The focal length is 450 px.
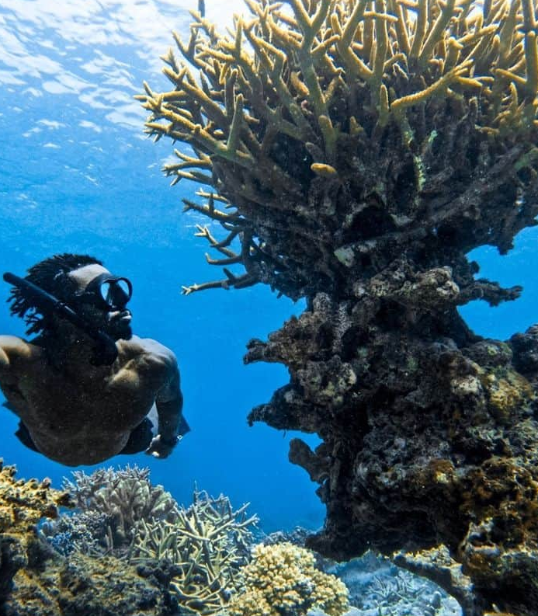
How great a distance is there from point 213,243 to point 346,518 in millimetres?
3627

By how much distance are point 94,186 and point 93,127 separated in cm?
633

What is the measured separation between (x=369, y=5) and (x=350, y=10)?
0.94m

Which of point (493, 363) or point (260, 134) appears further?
point (260, 134)

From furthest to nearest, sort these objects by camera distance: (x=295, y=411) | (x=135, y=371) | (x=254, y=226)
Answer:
(x=254, y=226)
(x=295, y=411)
(x=135, y=371)

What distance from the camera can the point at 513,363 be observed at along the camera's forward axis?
401cm

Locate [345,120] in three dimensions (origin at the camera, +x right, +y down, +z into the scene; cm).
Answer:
(68, -168, 412)

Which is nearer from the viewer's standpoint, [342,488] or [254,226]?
[342,488]

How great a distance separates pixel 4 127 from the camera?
76.3 feet

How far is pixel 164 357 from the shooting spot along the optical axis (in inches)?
143

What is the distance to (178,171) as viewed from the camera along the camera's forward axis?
17.7 feet

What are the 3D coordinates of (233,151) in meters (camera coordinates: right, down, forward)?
(-0.31, -1.32, 3.88)

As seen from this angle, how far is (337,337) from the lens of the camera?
3820mm

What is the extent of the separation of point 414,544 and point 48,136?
1016 inches

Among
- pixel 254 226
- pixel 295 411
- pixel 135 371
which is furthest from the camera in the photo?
pixel 254 226

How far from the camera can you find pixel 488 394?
3.29 metres

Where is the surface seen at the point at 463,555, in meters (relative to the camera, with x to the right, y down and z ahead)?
(1.14, 1.46, 2.62)

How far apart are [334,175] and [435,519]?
2.76m

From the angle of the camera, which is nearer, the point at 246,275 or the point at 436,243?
the point at 436,243

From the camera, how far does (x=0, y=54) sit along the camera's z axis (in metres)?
18.5

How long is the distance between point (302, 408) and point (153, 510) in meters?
4.81

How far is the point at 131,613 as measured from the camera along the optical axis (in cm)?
330

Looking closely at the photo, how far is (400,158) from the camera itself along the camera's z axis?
398 cm
